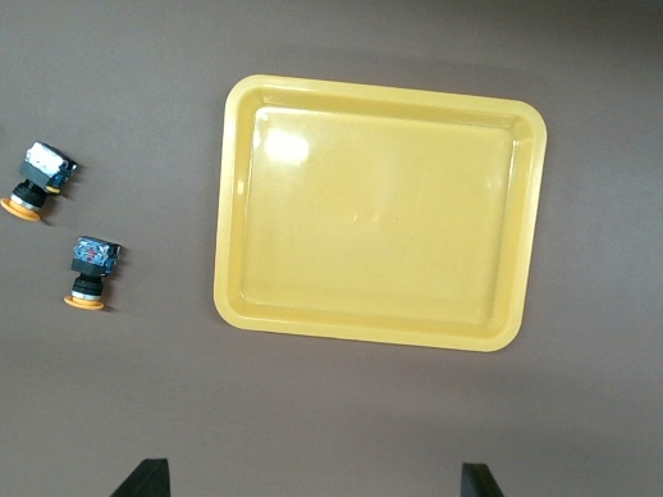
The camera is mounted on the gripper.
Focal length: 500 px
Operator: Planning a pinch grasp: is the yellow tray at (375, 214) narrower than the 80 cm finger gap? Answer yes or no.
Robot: Yes
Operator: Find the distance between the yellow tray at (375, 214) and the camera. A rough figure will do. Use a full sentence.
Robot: Along the camera's viewing axis, the yellow tray at (375, 214) is 55 cm out.
